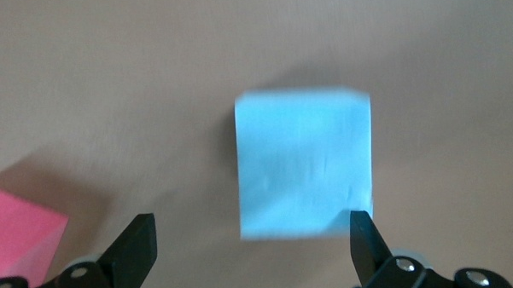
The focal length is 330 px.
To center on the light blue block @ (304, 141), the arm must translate right.
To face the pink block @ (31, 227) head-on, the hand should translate fourteen centimetres to the left and two centimetres down.
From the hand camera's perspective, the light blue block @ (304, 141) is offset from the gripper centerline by four centimetres up.
